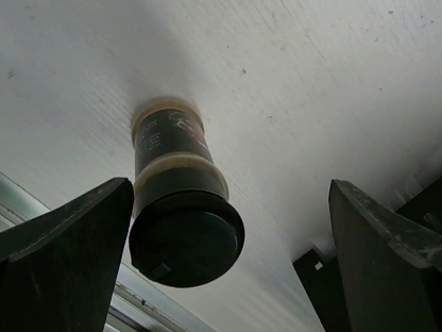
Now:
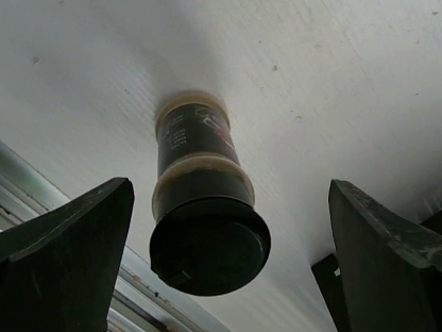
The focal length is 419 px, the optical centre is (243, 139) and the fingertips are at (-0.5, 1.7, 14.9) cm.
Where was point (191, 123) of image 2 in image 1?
[165, 127]
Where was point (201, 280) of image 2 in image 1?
[180, 271]
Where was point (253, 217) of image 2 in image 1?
[226, 208]
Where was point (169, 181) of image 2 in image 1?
[146, 179]
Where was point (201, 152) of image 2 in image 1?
[175, 152]
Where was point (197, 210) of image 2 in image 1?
[172, 203]
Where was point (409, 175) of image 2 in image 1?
[380, 167]
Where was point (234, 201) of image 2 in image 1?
[207, 193]
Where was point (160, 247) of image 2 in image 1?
[139, 240]
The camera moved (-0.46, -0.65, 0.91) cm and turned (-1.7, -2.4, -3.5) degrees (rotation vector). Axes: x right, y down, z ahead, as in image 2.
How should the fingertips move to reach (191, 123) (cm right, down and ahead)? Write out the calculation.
In image 1: (165, 127)
Lens distortion: small
Corrected for the turn = (165, 127) rotated by (1.7, 2.4, 3.5) degrees = (184, 110)
Disparity in y = 110 - 123 = -13 px
Pixels from centre = 110 - 139 = -29 px
Depth = (focal length * move down - pixels from centre * move ahead) / disparity = (419 * (-0.65) - (-29) * 0.91) / (-13) = (-272.35 - (-26.39)) / (-13) = -245.96 / (-13) = 18.9 cm
Right of the camera = (x - centre x) * depth / focal length = (191 - 243) * 18.9 / 419 = -2.3 cm
Down from the camera = (y - centre y) * depth / focal length = (123 - 139) * 18.9 / 419 = -0.7 cm
From the fingertips = (right, down, depth) - fingertips = (-2.3, -0.7, 18.9) - (-0.5, 1.7, 14.9) = (-1.8, -2.4, 4.0) cm
Between the fingers? no
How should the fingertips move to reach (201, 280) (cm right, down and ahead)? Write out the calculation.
In image 1: (180, 271)
Lens distortion: small
Corrected for the turn = (180, 271) rotated by (1.7, 2.4, 3.5) degrees = (191, 253)
Disparity in y = 253 - 280 = -27 px
Pixels from centre = 253 - 139 = 114 px
Depth = (focal length * move down - pixels from centre * move ahead) / disparity = (419 * (-0.65) - 114 * 0.91) / (-27) = (-272.35 - 103.74) / (-27) = -376.09 / (-27) = 13.9 cm
Right of the camera = (x - centre x) * depth / focal length = (201 - 243) * 13.9 / 419 = -1.4 cm
Down from the camera = (y - centre y) * depth / focal length = (280 - 139) * 13.9 / 419 = 4.7 cm
From the fingertips = (right, down, depth) - fingertips = (-1.4, 4.7, 13.9) - (-0.5, 1.7, 14.9) = (-0.9, 3.0, -1.0) cm
Between the fingers? maybe
